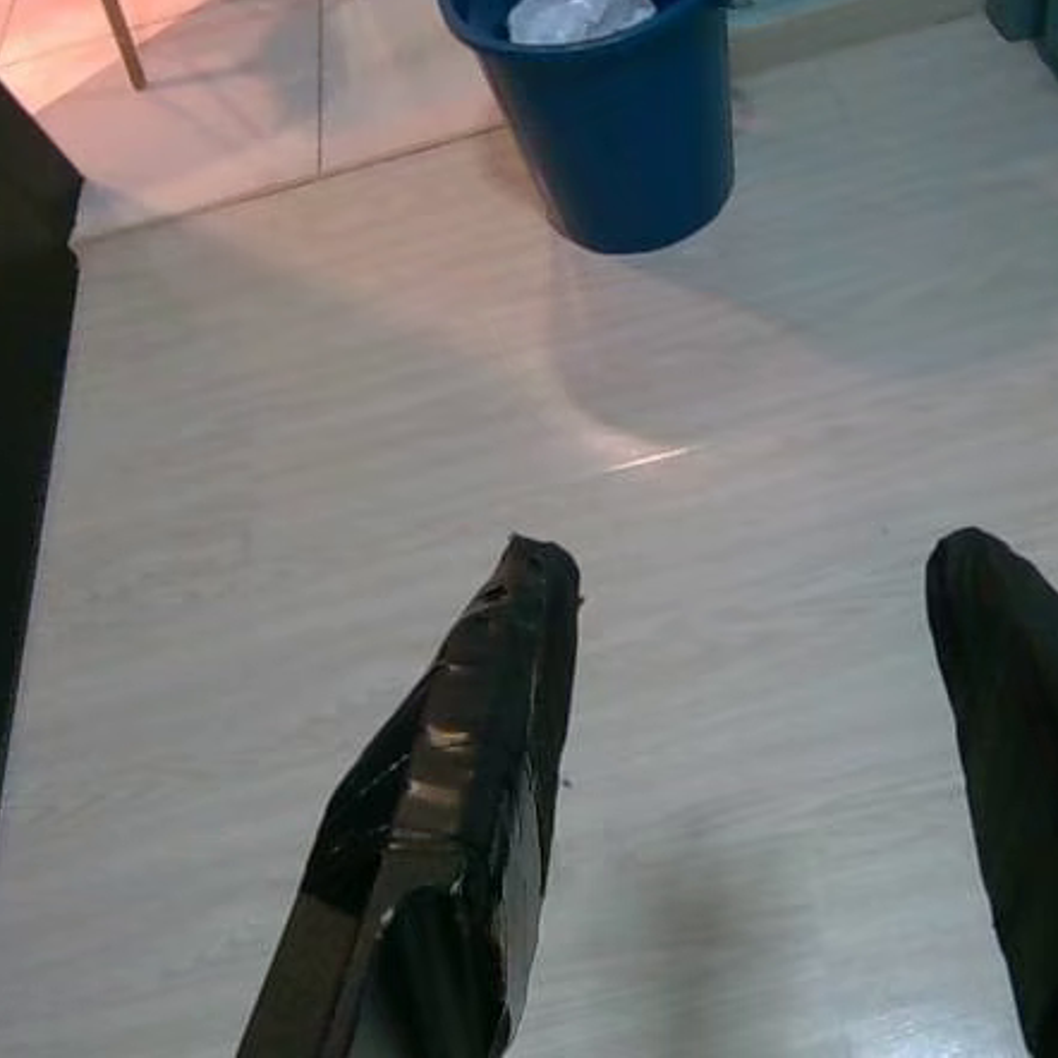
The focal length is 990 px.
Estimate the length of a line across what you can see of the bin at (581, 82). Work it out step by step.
Physical span ≈ 24.1 cm
Edges: (489, 82), (731, 82)
Span in pixels = 731 - 489 = 242 px
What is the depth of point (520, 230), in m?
1.154
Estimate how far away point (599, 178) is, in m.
1.000
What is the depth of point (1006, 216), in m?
1.019
